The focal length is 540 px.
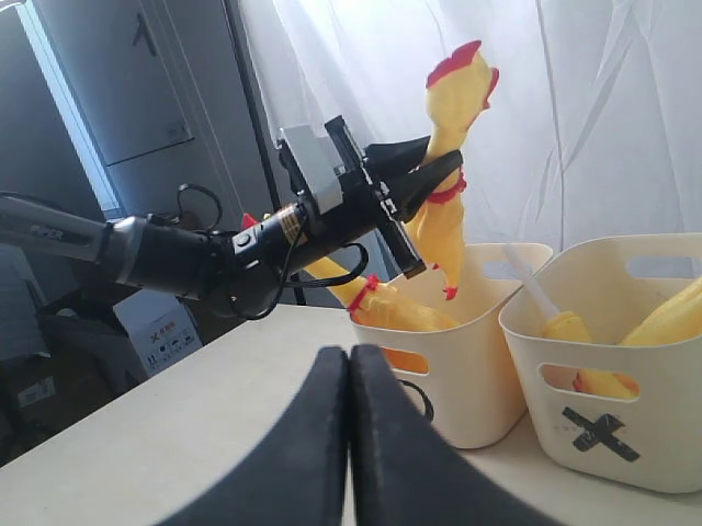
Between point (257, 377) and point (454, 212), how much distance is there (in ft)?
1.640

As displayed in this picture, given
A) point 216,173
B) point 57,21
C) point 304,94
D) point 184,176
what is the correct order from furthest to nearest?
1. point 57,21
2. point 184,176
3. point 216,173
4. point 304,94

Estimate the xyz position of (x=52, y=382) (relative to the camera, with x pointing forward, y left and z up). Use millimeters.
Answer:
(1901, 1034, -501)

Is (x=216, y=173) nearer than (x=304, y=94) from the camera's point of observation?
No

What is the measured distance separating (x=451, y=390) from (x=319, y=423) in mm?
481

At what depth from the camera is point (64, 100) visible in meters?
2.452

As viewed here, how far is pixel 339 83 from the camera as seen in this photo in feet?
3.679

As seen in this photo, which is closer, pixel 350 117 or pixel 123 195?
pixel 350 117

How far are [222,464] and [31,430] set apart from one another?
4.957ft

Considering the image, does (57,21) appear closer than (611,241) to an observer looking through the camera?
No

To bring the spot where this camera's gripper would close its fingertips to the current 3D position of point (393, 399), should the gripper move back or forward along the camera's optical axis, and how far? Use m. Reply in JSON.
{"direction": "back", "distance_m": 0.030}

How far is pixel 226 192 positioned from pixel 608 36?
4.655 feet

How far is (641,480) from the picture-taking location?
0.445m

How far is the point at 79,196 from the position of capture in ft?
7.701

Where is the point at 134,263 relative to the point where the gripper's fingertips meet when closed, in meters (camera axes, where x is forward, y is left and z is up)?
(0.330, 0.177, 0.012)

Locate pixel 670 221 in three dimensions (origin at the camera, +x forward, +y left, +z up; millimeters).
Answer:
(734, -433, 24)

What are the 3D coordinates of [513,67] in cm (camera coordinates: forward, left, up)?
(80.4, -24.4, 25.5)

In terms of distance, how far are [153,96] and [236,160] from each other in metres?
0.488

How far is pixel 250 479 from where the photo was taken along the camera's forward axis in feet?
0.227

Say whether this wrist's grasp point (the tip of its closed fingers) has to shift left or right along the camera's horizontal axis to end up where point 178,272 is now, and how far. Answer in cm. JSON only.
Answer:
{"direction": "left", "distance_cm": 14.8}

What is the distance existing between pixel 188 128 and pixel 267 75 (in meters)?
0.753

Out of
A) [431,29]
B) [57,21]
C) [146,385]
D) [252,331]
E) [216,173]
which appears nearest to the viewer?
[431,29]

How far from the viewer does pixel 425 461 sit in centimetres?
7.2

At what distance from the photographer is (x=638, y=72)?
0.693 metres

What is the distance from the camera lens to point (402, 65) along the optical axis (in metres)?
0.963

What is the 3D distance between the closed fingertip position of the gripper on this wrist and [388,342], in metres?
0.447

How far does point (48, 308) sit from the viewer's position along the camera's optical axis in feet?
6.691
